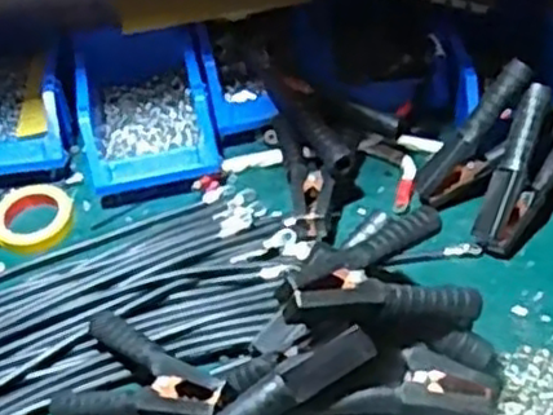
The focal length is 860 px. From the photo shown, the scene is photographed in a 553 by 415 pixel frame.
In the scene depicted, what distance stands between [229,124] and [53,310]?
23.5cm

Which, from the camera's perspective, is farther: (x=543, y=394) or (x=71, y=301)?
(x=71, y=301)

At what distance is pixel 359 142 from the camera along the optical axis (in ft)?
2.561

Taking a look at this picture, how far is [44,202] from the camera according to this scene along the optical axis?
0.772 meters

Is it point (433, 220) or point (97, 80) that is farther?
point (97, 80)

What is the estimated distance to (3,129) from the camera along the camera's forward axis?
82.6 cm

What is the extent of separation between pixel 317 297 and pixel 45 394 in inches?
9.40

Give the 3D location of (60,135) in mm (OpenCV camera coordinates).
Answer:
(-199, -67, 793)

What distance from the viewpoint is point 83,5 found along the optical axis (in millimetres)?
878

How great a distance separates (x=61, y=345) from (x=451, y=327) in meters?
0.297

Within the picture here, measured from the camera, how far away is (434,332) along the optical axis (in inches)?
22.48

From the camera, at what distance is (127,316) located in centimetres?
67.3

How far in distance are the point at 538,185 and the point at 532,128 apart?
0.049 metres

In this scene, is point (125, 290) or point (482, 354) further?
point (125, 290)

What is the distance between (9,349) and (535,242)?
0.428m

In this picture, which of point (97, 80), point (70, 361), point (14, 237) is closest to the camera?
point (70, 361)

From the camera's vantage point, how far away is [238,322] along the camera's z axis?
66.8cm

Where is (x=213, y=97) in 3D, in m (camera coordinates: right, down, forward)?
(-0.058, -0.102, 0.797)

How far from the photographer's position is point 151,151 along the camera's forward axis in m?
0.788

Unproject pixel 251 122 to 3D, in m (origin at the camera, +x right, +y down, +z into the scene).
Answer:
(-0.024, -0.080, 0.805)

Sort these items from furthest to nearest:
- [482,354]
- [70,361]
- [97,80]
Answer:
[97,80] > [70,361] > [482,354]

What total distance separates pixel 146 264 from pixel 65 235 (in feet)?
0.296

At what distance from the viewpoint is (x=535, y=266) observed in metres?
0.684
